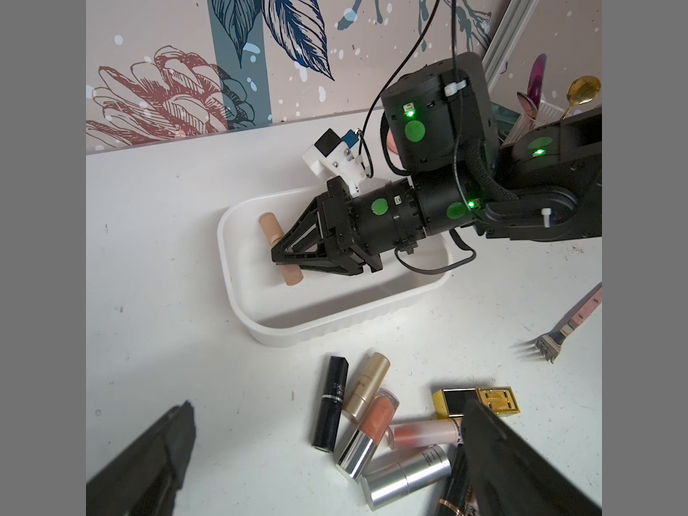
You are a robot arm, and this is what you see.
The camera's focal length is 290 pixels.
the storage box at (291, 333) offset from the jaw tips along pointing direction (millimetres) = 154
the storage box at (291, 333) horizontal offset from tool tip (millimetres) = 36 to the left
